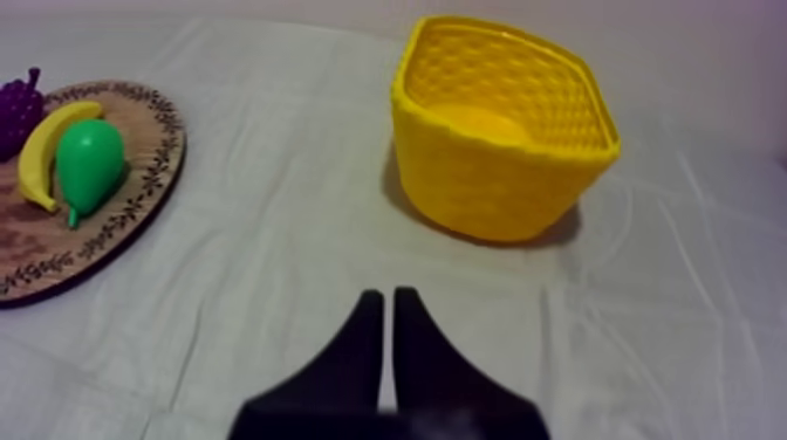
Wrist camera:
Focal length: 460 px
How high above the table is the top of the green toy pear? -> 0.056 m
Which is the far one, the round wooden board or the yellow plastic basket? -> the yellow plastic basket
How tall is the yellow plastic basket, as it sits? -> 0.110 m
